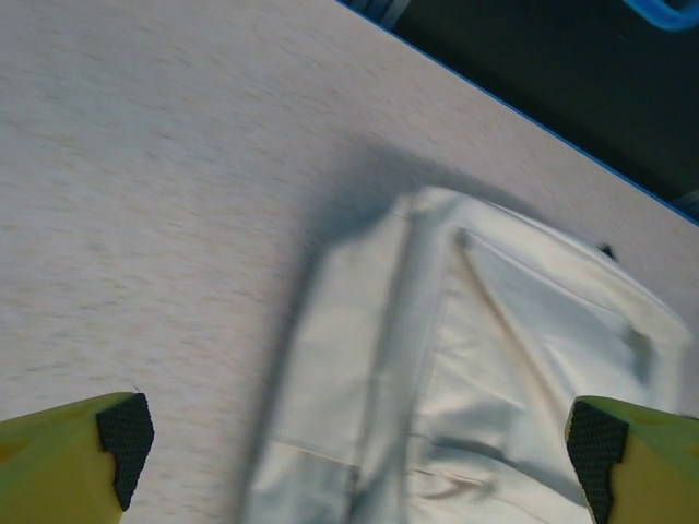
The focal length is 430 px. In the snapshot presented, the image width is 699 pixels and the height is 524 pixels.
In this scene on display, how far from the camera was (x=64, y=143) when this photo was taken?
284 mm

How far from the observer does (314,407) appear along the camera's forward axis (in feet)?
0.881

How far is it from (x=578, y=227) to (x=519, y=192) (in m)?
0.094

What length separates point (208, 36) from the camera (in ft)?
1.162

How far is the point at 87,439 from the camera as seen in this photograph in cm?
7.4

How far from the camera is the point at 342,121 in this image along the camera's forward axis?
39.1 centimetres

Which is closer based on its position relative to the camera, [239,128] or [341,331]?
[341,331]

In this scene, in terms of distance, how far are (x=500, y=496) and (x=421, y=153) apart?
0.989ft

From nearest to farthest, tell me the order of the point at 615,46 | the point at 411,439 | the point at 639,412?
the point at 639,412 < the point at 411,439 < the point at 615,46

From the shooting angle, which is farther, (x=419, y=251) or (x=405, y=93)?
(x=405, y=93)

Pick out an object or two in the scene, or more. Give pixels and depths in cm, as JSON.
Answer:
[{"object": "bag", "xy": [492, 360], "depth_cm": 27.7}]

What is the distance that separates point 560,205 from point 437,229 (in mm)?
276

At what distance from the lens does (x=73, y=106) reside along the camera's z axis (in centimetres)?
29.3

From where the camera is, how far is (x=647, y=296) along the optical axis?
36.7 centimetres

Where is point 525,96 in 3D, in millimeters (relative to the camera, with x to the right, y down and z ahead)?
(214, -200, 513)

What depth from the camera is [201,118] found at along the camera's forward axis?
0.332m

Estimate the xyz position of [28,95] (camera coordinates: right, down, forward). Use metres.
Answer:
(-0.216, -0.112, 0.283)

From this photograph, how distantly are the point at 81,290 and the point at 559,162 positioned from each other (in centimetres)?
51.6
